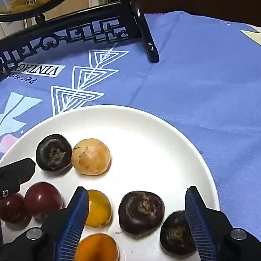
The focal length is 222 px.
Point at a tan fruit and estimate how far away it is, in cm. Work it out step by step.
Location: (90, 156)
Endpoints: (71, 157), (111, 157)
Apparent size = 111 − 71 = 40 px
Real size ≈ 4.3 cm
Distance = focal length × real size / apparent size = 222 × 4.3 / 40 = 23.9 cm
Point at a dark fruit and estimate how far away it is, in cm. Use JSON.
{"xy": [53, 151], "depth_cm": 23.4}
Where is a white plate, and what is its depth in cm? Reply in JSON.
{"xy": [172, 138], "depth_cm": 23.1}
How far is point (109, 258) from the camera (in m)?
0.17
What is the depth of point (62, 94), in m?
0.35
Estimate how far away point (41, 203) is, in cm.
19.5
